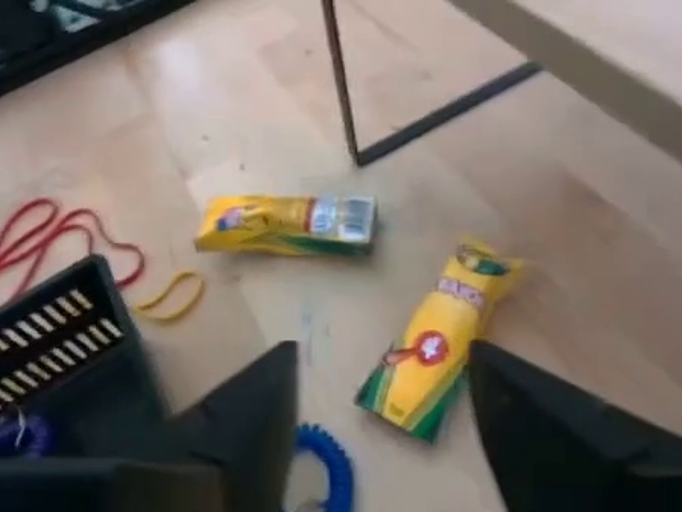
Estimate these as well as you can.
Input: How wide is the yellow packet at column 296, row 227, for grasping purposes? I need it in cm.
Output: Around 3.0 cm across.
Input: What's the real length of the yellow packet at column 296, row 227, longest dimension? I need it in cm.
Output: Roughly 9.1 cm.
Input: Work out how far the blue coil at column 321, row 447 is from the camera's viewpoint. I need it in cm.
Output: About 21.1 cm from the camera.
